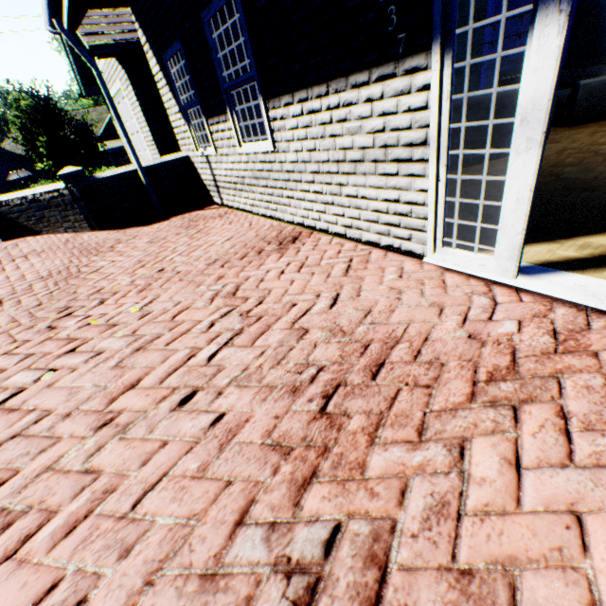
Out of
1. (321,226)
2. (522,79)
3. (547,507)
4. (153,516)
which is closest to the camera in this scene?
(547,507)

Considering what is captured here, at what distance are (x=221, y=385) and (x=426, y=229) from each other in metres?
2.11

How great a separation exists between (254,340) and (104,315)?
1.81 m

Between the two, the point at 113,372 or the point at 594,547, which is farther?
the point at 113,372

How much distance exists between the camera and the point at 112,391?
6.91 ft

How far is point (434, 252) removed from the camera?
2699mm

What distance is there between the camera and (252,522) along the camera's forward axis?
1.28 m

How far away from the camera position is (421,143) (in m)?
2.33

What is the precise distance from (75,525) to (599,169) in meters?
5.99

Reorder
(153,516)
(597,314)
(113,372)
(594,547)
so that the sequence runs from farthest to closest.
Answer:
(113,372) > (597,314) > (153,516) > (594,547)

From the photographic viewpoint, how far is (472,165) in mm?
5117

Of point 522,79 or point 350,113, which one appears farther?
point 350,113

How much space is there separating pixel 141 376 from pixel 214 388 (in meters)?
0.63

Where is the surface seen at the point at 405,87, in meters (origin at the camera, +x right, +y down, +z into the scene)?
(0.76, -1.59, 2.23)

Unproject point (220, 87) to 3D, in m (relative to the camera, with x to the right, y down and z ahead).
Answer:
(-1.18, -3.07, 4.32)

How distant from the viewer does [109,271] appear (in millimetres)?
4156

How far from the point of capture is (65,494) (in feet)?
4.99

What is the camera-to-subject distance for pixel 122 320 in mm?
2928

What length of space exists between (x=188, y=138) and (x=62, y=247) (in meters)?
3.17

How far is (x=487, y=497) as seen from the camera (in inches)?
47.7

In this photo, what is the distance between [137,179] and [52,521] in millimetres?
6394

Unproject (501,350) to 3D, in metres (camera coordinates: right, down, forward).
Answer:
(1.20, 0.29, 1.83)

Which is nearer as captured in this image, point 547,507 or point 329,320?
point 547,507
